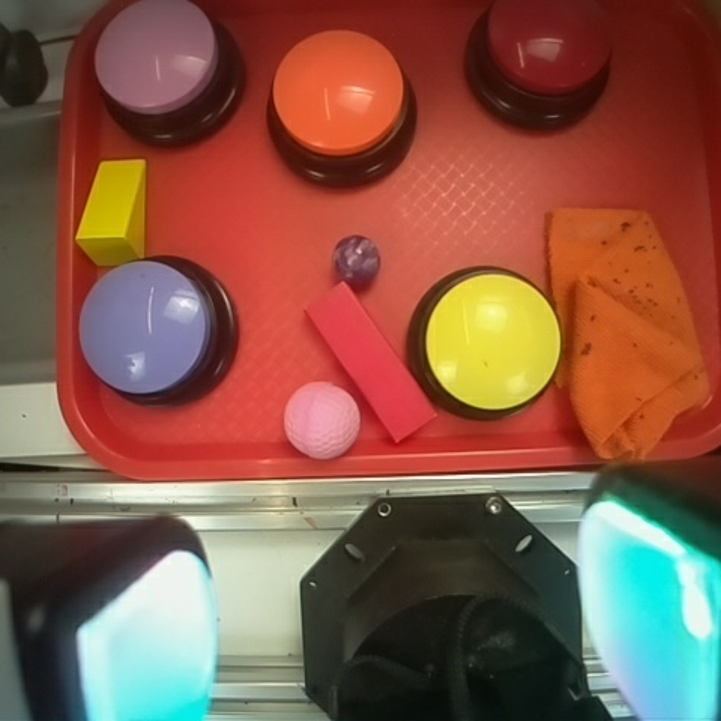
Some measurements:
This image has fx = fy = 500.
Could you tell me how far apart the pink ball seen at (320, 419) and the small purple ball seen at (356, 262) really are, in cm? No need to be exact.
It comes to 9 cm.

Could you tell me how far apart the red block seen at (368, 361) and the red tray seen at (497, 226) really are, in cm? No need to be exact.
It comes to 11 cm.

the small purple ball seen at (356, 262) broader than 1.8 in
no

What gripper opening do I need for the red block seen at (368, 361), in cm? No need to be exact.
Approximately 3 cm.

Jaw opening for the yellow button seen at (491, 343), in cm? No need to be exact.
Looks like 8 cm.

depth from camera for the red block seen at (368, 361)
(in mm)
I'd say 275 mm.

